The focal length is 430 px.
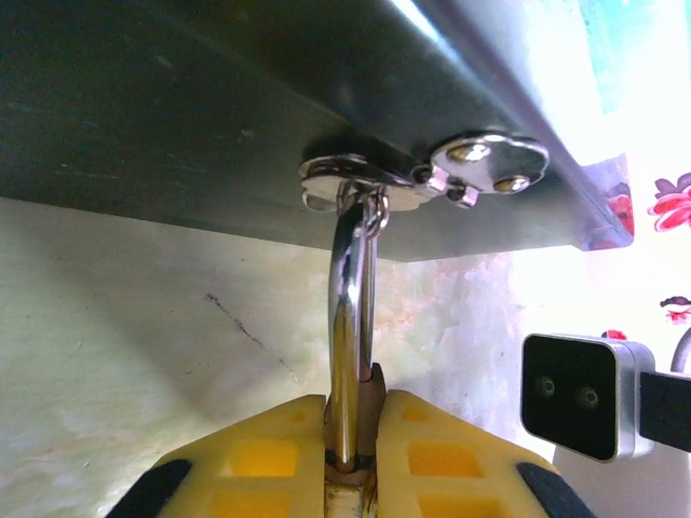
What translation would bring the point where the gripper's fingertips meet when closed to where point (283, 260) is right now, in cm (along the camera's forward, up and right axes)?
(3.7, 2.9, -2.0)

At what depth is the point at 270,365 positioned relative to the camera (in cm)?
12.4

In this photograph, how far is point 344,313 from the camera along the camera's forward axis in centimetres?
6.4

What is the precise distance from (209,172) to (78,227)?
0.04 meters

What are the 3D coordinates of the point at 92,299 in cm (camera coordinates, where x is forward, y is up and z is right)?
(8.8, -0.9, -5.3)

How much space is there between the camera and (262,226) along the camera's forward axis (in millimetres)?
106

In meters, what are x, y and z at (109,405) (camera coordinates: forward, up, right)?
(0.089, -0.031, -0.050)

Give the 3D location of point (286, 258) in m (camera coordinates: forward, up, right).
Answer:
(0.133, 0.000, -0.018)

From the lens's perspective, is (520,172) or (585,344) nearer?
(520,172)

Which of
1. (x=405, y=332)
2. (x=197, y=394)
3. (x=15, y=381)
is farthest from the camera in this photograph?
(x=405, y=332)

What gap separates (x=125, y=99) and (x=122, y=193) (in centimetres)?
3.6

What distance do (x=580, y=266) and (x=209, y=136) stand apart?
22.37 inches

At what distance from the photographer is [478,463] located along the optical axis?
2.67 inches

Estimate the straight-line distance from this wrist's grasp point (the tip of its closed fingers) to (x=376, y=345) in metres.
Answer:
0.07

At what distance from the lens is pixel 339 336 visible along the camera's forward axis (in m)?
0.07

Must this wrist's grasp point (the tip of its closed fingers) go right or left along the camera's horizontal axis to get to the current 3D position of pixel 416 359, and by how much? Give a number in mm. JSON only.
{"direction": "right", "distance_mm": 31}

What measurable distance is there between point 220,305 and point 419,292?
0.357 feet

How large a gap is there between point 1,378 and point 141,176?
0.04 metres

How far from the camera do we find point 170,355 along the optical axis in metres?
0.10

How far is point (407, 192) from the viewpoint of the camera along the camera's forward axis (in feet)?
0.23

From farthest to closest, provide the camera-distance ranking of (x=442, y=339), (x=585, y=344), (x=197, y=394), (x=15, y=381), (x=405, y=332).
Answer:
1. (x=442, y=339)
2. (x=405, y=332)
3. (x=585, y=344)
4. (x=197, y=394)
5. (x=15, y=381)

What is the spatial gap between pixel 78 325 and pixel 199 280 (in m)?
0.03

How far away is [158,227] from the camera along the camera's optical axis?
10.1 centimetres

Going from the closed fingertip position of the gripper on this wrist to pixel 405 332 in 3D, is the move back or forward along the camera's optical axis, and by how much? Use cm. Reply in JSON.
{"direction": "forward", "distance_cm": 9.0}

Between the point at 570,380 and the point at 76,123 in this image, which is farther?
the point at 570,380

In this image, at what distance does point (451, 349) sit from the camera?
0.720ft

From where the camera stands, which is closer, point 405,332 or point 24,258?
point 24,258
